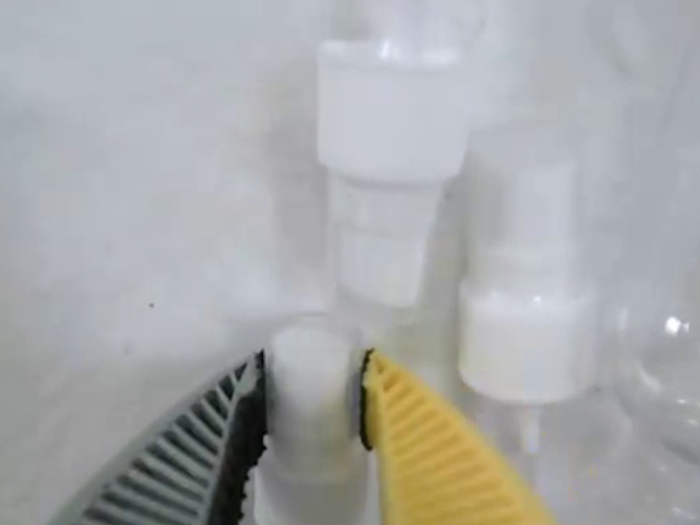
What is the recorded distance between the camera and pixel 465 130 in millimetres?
105

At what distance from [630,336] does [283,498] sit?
79 millimetres

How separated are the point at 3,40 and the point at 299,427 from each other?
9.1 centimetres

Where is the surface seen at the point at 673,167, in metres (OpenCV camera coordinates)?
(0.059, -0.017, 0.117)

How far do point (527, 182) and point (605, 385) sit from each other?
2.00 inches

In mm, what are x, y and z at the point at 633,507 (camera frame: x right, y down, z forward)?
(64, 56, 143)

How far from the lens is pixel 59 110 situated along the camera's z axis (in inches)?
4.58

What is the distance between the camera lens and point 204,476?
95mm

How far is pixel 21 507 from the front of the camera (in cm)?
15.0

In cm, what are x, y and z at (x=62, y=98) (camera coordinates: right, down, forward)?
(-5.4, -3.1, 11.6)

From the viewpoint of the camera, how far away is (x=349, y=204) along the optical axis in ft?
0.364

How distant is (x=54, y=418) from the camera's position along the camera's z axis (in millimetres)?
140

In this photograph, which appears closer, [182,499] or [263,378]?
[182,499]

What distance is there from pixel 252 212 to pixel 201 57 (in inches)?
1.17

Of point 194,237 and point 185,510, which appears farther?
point 194,237

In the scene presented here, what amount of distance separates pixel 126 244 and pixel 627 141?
9.8 cm

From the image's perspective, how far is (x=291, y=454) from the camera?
0.409 feet

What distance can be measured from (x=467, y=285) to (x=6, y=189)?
9.2 cm

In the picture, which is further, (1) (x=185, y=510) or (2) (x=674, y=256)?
(2) (x=674, y=256)

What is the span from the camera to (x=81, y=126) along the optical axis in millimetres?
117

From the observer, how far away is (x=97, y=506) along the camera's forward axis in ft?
0.288
